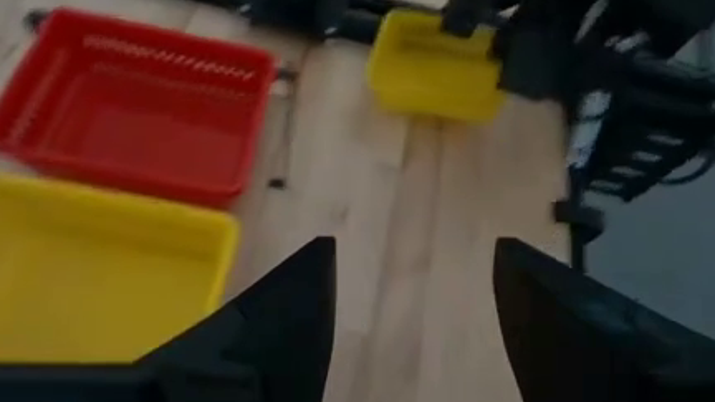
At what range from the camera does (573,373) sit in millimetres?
75

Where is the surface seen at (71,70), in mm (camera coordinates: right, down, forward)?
(-201, -92, 378)

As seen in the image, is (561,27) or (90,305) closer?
(90,305)

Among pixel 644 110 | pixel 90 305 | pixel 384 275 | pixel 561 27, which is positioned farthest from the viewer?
pixel 644 110

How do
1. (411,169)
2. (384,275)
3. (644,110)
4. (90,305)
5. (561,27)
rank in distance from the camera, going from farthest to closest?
(644,110) > (411,169) > (384,275) > (561,27) > (90,305)

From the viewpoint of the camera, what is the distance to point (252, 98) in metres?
0.40

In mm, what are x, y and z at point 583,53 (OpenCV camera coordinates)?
(220, -143, 507)

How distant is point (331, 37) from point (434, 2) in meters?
0.17

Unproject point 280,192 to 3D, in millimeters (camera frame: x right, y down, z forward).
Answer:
(-79, -9, 557)

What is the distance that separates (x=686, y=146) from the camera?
0.71 m

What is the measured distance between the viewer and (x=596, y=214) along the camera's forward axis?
59.6 centimetres

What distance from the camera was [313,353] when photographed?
0.08 meters

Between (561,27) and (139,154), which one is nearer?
(139,154)

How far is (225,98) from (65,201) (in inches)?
5.65

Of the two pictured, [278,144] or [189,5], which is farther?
[189,5]

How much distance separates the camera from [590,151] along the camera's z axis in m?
0.64

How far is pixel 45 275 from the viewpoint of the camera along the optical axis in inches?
12.84

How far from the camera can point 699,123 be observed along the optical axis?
2.252ft

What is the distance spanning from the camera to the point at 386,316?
0.52m

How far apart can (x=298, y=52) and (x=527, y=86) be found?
0.29 meters

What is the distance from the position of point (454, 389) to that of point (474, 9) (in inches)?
14.31

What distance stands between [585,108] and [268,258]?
40.8cm

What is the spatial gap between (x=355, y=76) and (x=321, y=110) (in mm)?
66
